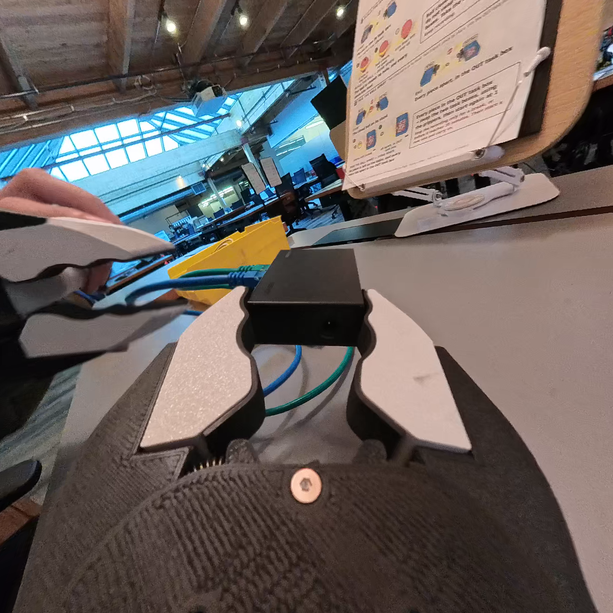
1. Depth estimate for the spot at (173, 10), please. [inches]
The depth is 138.7 in.
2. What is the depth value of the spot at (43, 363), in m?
Maybe 0.153 m.
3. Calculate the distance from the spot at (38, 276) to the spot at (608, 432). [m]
Roughly 0.303 m.
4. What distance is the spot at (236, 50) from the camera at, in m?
Approximately 4.777 m.
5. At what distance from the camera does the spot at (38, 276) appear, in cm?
13.8 cm or so.
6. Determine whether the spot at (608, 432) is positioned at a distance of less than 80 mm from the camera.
no
